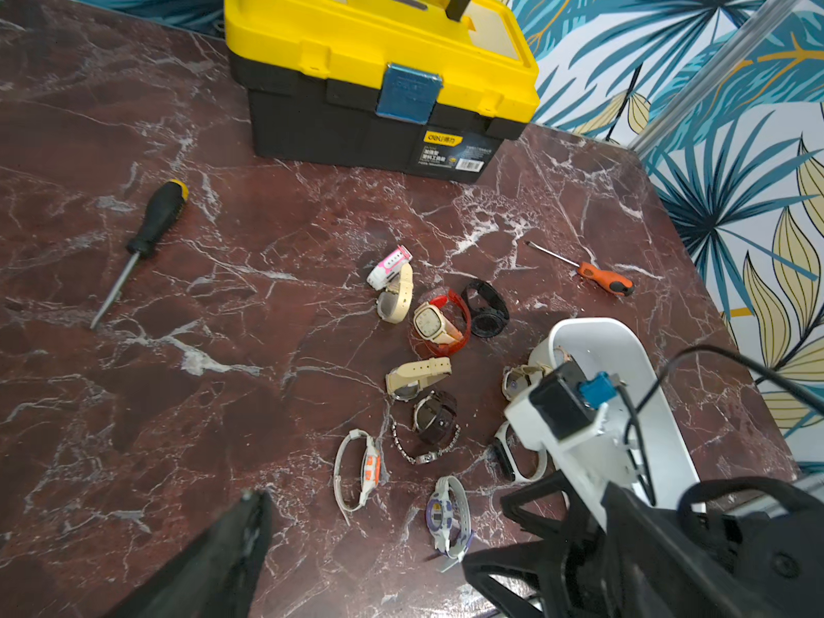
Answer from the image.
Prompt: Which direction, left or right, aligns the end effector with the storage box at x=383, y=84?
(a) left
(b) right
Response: a

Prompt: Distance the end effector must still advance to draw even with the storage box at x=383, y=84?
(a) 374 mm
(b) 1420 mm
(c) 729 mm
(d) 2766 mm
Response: a

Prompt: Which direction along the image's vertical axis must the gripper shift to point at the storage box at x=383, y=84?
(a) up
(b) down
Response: a

